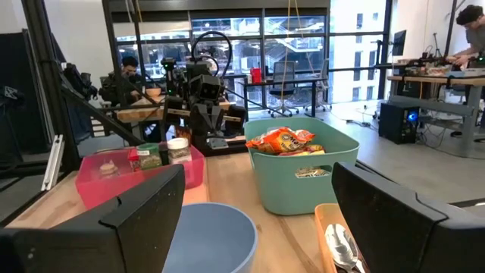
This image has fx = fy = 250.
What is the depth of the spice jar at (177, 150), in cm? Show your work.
Actual size ≈ 4.5 cm
Edges: (168, 152), (189, 148)
Size in the image = sqrt((189 - 168)^2 + (152 - 148)^2) = 21 px
Distance from the camera = focal length * actual size / size in the image = 250 * 4.5 / 21 = 53.6 cm
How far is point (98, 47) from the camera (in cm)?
400.4
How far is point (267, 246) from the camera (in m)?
0.364
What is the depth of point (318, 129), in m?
0.600
